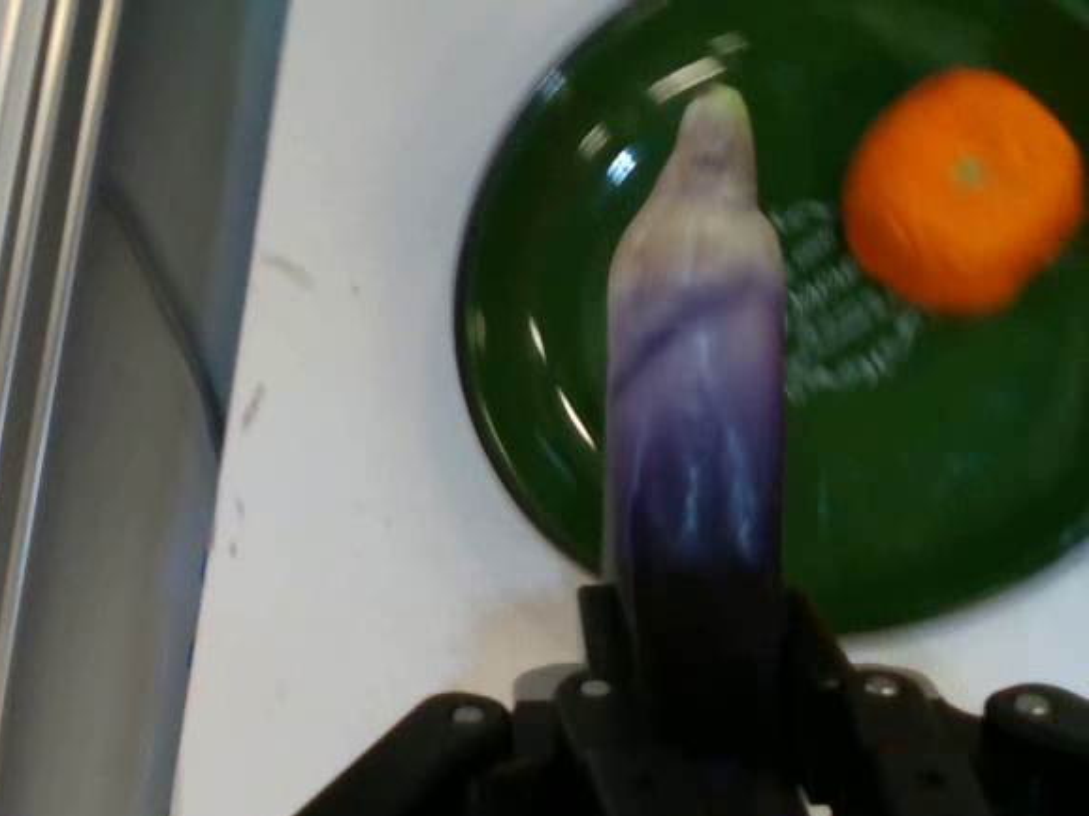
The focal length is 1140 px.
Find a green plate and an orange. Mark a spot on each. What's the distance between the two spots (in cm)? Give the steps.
Green plate: pixel (941, 432), depth ≈ 35.6 cm
Orange: pixel (965, 179), depth ≈ 31.6 cm
Offset in the image plane ≈ 7.0 cm
Depth offset = 35.6 − 31.6 = 4.0 cm
Distance = √(offset in the image plane² + depth offset²) = √(7.0² + 4.0²) = 8.1 cm
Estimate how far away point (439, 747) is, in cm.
12.7
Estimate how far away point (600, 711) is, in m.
0.130
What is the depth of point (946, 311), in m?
0.355
